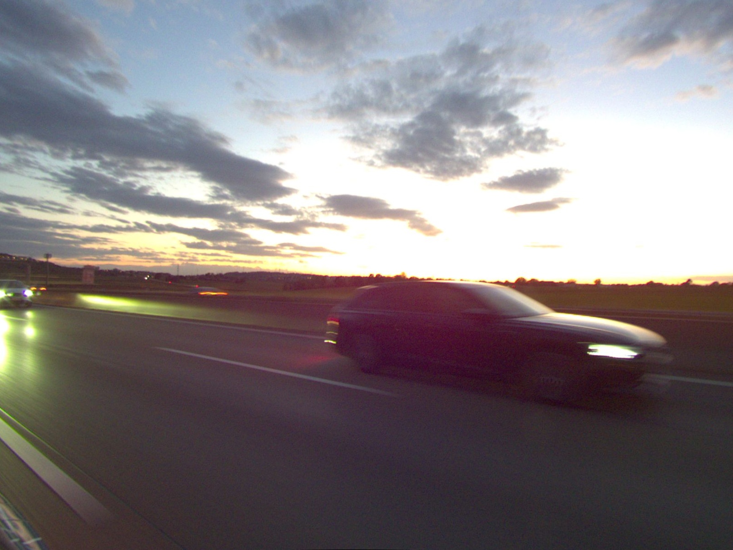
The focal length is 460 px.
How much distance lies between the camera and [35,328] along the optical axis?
49.0ft

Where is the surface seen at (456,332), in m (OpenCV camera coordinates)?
(1.30, 0.79, 6.57)

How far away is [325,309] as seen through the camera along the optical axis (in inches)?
315

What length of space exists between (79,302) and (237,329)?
58.0ft

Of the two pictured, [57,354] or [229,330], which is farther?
[229,330]

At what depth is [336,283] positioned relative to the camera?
26.9ft

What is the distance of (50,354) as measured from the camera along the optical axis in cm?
937

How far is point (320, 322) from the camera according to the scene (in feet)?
25.8

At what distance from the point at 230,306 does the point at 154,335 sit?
12.7 ft

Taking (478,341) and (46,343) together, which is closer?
(478,341)

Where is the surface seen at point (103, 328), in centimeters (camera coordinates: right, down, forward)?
(-857, 168, 1474)

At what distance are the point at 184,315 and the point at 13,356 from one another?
902 centimetres

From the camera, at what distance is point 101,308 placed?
23815 mm

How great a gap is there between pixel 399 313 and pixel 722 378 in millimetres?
4787

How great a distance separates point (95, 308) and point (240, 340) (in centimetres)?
1678

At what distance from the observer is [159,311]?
19709 millimetres

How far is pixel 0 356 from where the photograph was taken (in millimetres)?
9074

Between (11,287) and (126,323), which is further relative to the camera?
(11,287)

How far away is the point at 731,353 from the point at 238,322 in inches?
516

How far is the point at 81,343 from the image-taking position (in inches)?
437

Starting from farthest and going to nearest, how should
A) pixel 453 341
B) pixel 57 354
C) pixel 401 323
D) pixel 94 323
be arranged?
pixel 94 323 > pixel 57 354 > pixel 401 323 > pixel 453 341

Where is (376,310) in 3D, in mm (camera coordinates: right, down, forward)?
(157, 553, 7318)

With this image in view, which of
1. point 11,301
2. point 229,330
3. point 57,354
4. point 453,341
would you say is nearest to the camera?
point 453,341
